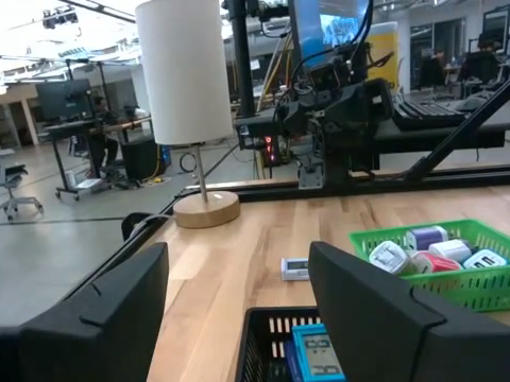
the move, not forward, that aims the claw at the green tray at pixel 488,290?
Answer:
Right by 25.3 centimeters / down by 14.0 centimeters.
